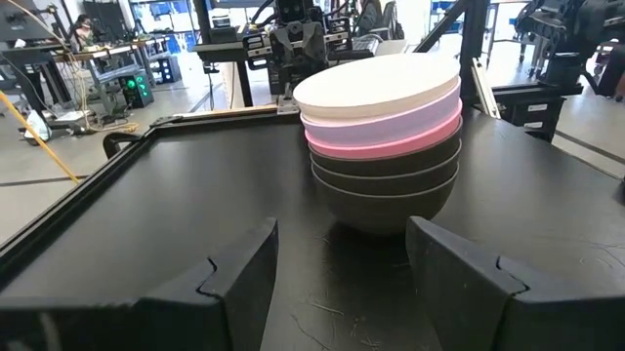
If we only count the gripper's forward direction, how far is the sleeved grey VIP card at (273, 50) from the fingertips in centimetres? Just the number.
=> Sleeved grey VIP card not visible.
For alignment with the pink bowl at (392, 146), is a left correction of the hand required? Yes or no?
=> No.
